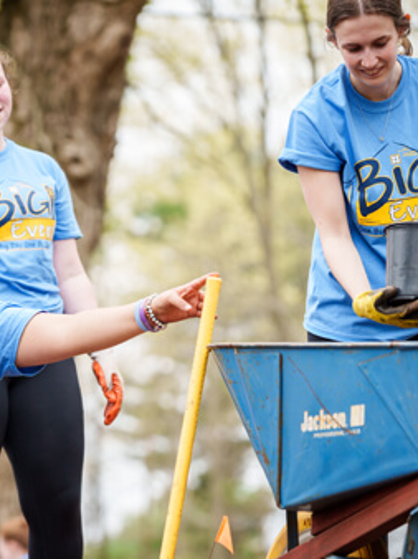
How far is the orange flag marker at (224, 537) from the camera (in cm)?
546.1
